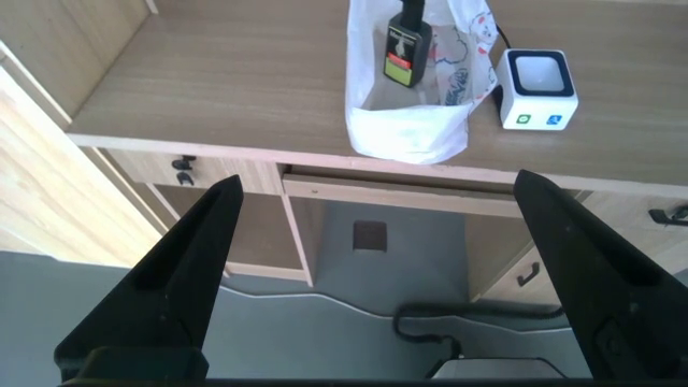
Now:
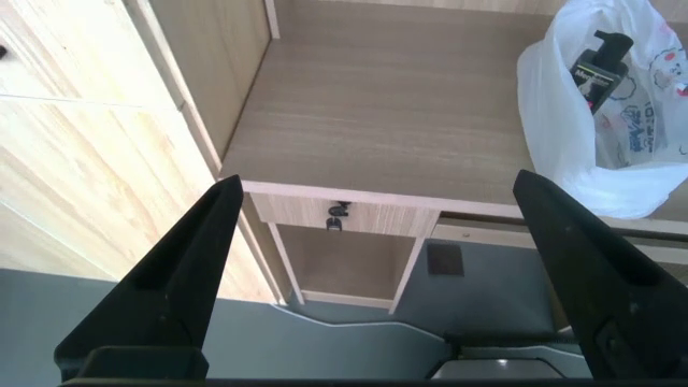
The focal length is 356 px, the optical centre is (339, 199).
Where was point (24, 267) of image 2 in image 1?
out of view
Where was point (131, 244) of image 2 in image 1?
[32, 209]
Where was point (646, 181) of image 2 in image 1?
[409, 121]
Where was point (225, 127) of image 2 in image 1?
[78, 89]
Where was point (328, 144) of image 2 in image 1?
[173, 104]
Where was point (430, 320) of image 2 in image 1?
[349, 292]
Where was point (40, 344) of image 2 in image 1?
out of view
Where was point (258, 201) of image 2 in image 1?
[119, 158]
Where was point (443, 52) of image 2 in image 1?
[307, 24]
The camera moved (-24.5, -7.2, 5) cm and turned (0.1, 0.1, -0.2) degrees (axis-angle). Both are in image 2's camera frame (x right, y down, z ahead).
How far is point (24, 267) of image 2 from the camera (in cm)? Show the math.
In image 1: out of view, so can't triangulate
Estimated depth ≈ 110.0 cm
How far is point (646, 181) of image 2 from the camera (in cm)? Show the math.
In image 1: (409, 121)
Lens distortion: too large to triangulate
Estimated depth ≈ 37.3 cm
